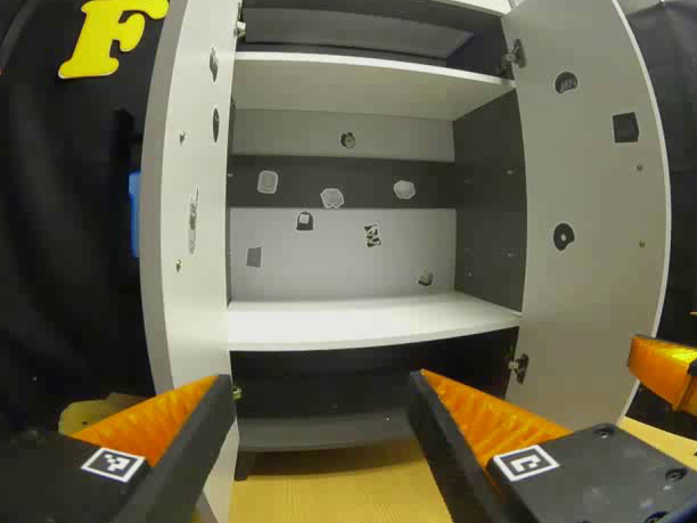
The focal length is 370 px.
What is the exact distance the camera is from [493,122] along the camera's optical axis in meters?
0.596

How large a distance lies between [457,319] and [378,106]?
484 mm

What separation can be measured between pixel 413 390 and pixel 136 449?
11.1 centimetres

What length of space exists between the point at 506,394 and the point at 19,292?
1.084m

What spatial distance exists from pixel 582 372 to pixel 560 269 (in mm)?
167

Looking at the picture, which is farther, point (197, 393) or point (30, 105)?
point (30, 105)

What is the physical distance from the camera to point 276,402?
0.601 meters

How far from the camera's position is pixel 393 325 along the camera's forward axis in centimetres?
54.0

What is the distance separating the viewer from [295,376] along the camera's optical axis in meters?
0.714

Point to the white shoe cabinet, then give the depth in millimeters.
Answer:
(370, 319), 566 millimeters

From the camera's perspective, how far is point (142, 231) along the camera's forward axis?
0.188 m

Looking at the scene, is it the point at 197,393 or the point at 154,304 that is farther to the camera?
the point at 154,304

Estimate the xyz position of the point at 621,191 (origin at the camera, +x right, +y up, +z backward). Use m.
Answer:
(0.324, 0.074, -0.333)

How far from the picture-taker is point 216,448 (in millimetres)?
119

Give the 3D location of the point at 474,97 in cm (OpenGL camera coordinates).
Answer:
(24.8, 34.1, -59.6)

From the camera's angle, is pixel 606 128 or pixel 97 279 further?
pixel 97 279

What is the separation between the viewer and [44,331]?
0.660 metres

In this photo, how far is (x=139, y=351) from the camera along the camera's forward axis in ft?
2.477
